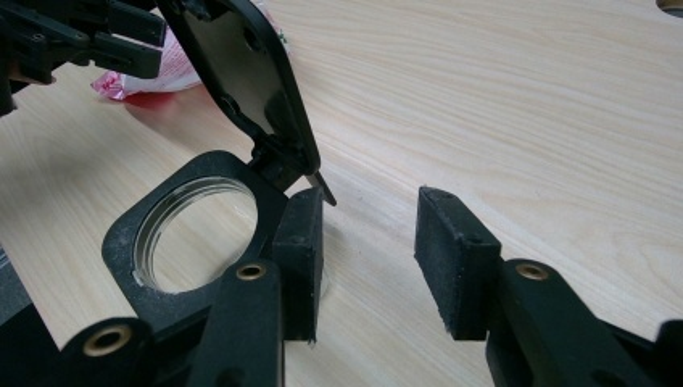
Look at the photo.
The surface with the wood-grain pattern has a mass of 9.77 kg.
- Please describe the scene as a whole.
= Two dark gripper jaws extend from the bottom of the view over a light surface with a wood-grain pattern. To the left is a black item with a rounded square frame, a circular opening and a raised hinged flap. Behind it are a pink and white crinkled package and part of another black mechanism.
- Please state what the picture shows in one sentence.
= The picture shows a pair of black gripper jaws above a pale wood-grain surface, beside a black hinged item with a round opening.
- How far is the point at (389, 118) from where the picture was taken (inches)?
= 11.2
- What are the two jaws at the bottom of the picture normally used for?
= They are normally used for grasping and holding objects.
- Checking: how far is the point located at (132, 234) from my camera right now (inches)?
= 6.1
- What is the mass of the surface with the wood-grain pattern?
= Its mass is 9.77 kg.
